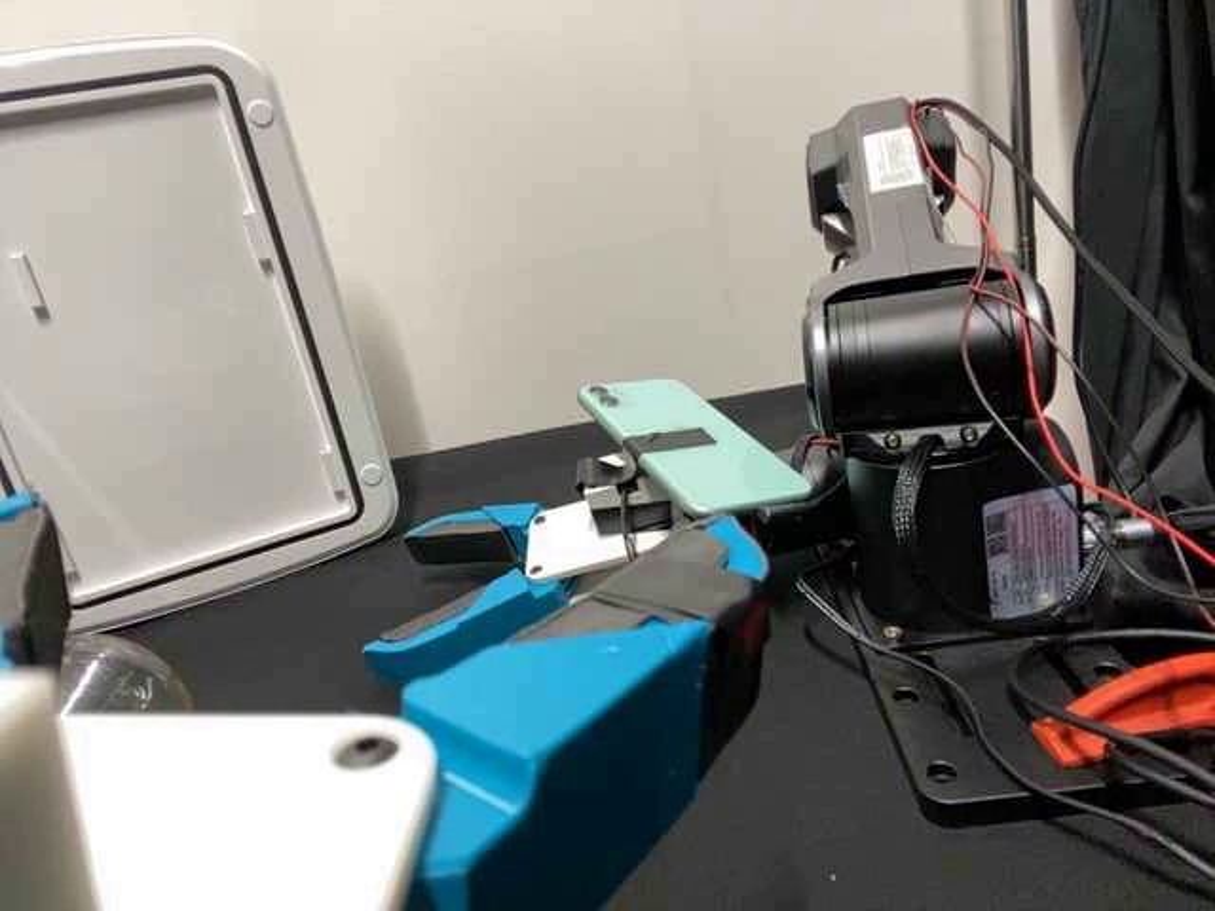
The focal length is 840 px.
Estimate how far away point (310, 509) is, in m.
0.622
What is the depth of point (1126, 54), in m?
0.559
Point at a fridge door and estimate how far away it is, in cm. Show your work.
Location: (171, 321)
Endpoints: (69, 46), (235, 589)
Span in the image = sqrt((235 - 69)^2 + (589 - 46)^2) = 568 px
True span: about 35.2 cm
Distance = focal length * true span / span in the image = 840 * 35.2 / 568 = 52.1 cm
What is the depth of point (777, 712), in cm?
36.6
